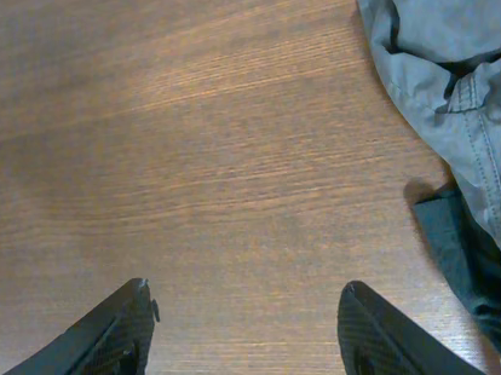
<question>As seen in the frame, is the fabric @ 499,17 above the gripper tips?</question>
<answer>Yes.</answer>
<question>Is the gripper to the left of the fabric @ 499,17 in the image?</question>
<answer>Yes.</answer>
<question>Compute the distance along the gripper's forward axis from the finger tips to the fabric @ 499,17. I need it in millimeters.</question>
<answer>188 millimeters more.</answer>
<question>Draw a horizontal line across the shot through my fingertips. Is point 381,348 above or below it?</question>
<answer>In the shot, point 381,348 is below the fingertips.</answer>
